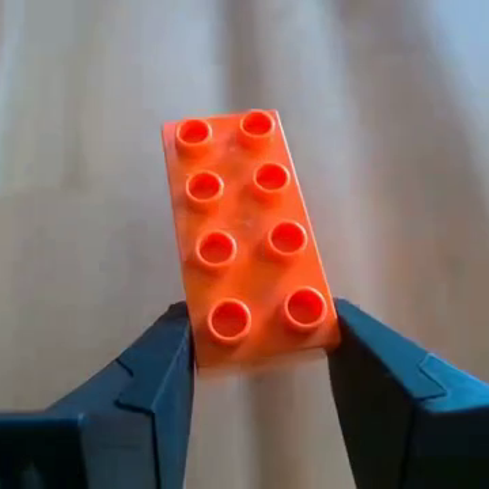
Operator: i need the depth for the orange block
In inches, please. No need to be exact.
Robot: About 4 in
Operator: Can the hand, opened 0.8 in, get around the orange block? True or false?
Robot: False
